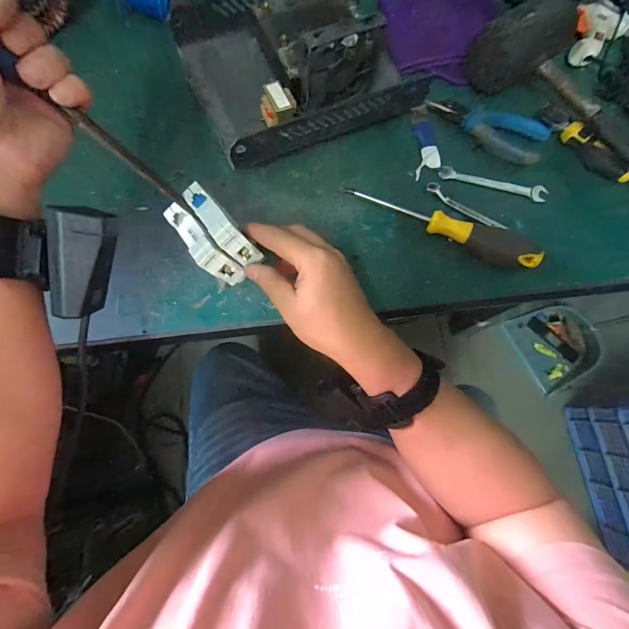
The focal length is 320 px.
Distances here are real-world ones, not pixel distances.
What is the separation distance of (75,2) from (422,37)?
17.05 inches

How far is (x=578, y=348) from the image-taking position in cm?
125.0

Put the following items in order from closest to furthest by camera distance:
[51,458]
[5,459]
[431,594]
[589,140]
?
[431,594] < [5,459] < [51,458] < [589,140]

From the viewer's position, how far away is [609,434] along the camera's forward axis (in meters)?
0.987

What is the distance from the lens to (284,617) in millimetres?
181

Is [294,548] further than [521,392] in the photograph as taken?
No

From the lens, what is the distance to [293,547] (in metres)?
0.233

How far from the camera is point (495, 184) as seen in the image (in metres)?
0.363

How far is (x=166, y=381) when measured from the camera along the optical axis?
1.101m

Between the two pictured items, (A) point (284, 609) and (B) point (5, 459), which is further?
(B) point (5, 459)

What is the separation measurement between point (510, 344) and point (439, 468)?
42.42 inches

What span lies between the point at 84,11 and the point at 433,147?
468 millimetres

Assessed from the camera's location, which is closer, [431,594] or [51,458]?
[431,594]

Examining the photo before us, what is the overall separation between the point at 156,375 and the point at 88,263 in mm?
995

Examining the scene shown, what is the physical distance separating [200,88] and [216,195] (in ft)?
0.423

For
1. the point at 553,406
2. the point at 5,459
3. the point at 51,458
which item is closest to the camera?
the point at 5,459

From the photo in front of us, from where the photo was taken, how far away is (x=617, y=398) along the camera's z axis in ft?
3.378

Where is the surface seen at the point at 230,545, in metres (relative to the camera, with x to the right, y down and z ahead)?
(-0.057, 0.156, 0.217)

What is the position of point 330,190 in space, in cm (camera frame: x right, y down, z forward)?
(1.8, -13.8, 35.6)

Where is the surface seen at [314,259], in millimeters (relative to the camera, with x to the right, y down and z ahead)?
(0, -41, 238)

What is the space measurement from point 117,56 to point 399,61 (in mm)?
347

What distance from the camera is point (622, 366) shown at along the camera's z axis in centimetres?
103.4

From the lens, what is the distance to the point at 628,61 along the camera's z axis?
16.46 inches
